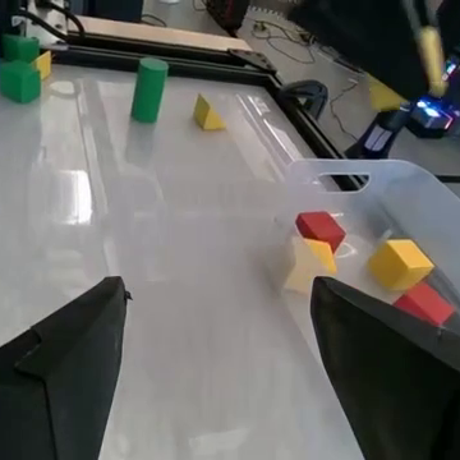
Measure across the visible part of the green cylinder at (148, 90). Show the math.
True span ≈ 6.5 cm
Edge pixels: (144, 121), (154, 59)
Span in pixels = √((154 − 144)² + (121 − 59)²) = 63 px
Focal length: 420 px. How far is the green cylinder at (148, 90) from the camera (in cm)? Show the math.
Distance from the camera = focal length × true span / span in pixels = 420 × 6.5 / 63 = 43.3 cm
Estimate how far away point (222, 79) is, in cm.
59.4
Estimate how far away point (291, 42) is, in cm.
362.4
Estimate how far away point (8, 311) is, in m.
0.264
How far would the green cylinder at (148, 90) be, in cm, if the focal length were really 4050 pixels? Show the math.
Distance from the camera = focal length × true span / span in pixels = 4050 × 6.5 / 63 = 417.9 cm
